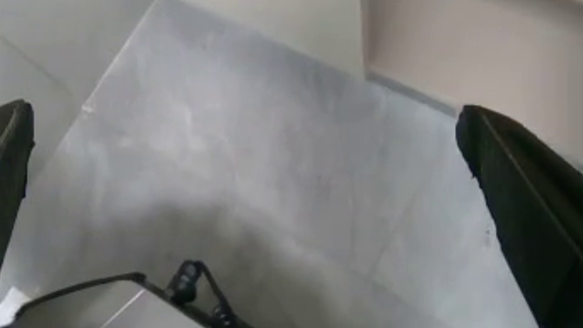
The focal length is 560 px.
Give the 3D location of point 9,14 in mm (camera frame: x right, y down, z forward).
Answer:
(-394, -209, 715)

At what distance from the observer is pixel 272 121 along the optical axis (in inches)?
34.85

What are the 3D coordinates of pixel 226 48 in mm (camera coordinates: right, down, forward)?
(-112, -198, 933)

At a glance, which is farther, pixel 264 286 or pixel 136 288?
pixel 264 286

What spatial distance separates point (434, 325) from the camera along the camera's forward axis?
0.79 metres

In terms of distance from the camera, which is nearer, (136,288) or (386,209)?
(136,288)

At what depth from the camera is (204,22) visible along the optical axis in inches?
37.62

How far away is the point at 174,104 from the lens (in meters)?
0.91

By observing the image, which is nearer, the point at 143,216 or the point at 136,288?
the point at 136,288

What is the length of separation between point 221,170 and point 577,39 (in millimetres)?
509

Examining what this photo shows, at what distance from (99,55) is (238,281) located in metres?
0.45

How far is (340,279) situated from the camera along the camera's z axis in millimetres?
820

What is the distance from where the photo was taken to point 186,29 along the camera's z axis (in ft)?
3.12

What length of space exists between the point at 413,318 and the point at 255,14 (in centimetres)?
46.5

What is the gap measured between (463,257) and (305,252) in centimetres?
21.4

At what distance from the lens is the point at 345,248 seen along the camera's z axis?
32.56 inches

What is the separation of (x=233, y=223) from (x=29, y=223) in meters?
0.37

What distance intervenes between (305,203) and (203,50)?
0.32 metres

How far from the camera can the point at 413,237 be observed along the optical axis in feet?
2.69

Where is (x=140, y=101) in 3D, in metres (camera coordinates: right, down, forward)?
(-0.262, -0.109, 0.926)

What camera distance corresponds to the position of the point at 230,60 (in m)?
0.92
